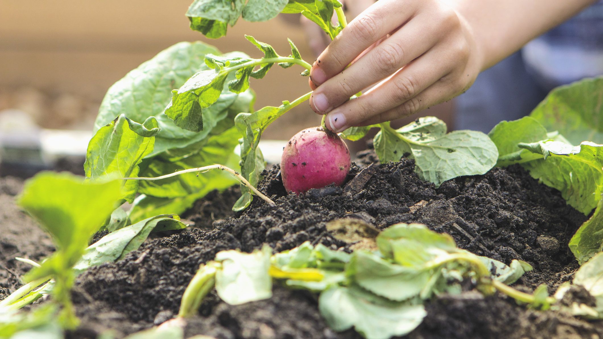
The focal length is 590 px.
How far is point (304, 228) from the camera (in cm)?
22.9
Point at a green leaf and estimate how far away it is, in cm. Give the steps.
Position in the image: (158, 95)
Edge pixels: (101, 104), (250, 91)
Span in the image = sqrt((250 - 101)^2 + (104 - 91)^2) = 150 px
Actual span: about 8.2 cm
Distance from the camera = focal length * actual span / span in the image = 590 * 8.2 / 150 = 32.3 cm
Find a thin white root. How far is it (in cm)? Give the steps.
Position in the image: (206, 169)
Edge pixels: (122, 178), (273, 202)
Span in the image = sqrt((273 - 122)^2 + (202 - 178)^2) = 153 px
Actual span: about 6.7 cm
Distance from the camera = focal length * actual span / span in the image = 590 * 6.7 / 153 = 25.8 cm
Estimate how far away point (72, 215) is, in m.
0.180
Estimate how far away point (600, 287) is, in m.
0.210
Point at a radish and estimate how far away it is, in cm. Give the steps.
Position in the image: (314, 160)
Edge pixels: (281, 175), (346, 146)
Span in the image = sqrt((346 - 281)^2 + (175 - 146)^2) = 71 px
Actual span: about 3.3 cm
Distance from the camera = focal length * actual span / span in the image = 590 * 3.3 / 71 = 27.4 cm
